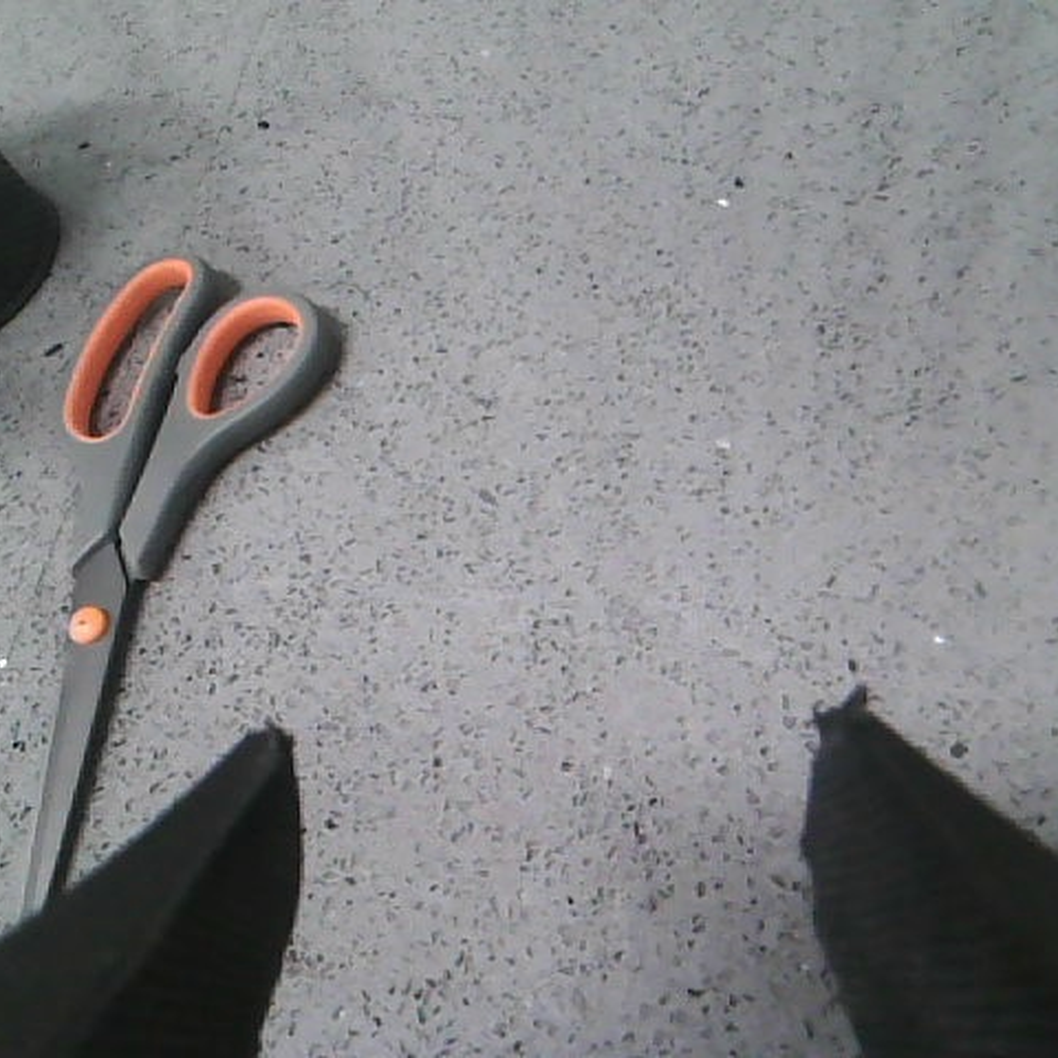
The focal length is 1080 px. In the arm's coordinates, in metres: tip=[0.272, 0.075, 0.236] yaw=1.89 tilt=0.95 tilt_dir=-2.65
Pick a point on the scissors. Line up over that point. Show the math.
Scissors: pixel (146, 472)
Going straight down, the gripper lands at: (711, 980)
Gap right in the image ≈ -0.138 m
Gap up in the image ≈ 0.134 m
Image right, in the arm's axes = (cos(yaw), sin(yaw)) = (cos(1.89), sin(1.89)) = (-0.314, 0.949)
Image up, in the arm's axes = (-sin(yaw), cos(yaw)) = (-0.949, -0.314)
Move = gap right × image right + gap up × image up = -0.138 × (-0.314, 0.949) + 0.134 × (-0.949, -0.314) = (-0.084, -0.173) m
Target = tip + move = (0.272, 0.075) + (-0.084, -0.173) = (0.188, -0.098) m
Distance to move = √((-0.084)² + (-0.173)²) = 0.192 m
Lined up to begin with (within 0.02 m)? 0.192 ≥ 0.02, so no
